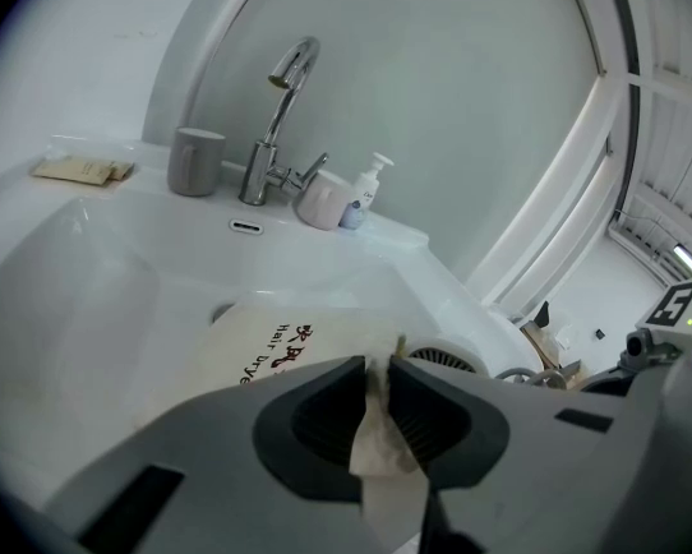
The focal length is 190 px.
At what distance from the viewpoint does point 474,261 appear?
3.440 ft

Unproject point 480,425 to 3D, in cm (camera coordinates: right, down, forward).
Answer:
(3.8, 4.5, 4.1)

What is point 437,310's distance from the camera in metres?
0.34

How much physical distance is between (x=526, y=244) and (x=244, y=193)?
1.43 meters

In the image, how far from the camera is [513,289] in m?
1.66

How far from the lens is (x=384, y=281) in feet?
1.37

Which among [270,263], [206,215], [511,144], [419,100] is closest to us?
[206,215]

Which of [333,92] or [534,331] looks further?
[534,331]

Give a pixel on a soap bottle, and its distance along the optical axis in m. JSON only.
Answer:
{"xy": [367, 183], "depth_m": 0.358}

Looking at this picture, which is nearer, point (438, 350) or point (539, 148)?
point (438, 350)

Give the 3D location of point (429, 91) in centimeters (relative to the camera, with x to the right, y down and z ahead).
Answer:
(22.8, -55.0, 38.6)

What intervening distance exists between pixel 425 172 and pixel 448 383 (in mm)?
687

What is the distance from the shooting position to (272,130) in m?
0.25

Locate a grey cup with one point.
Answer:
(197, 160)

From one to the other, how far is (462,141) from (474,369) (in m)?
0.76

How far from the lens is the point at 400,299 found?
1.243 ft

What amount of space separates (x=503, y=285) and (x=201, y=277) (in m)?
1.56

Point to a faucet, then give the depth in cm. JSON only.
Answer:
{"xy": [282, 107], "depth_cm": 22.7}

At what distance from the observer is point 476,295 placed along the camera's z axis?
3.766 feet

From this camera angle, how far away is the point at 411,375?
0.08 meters
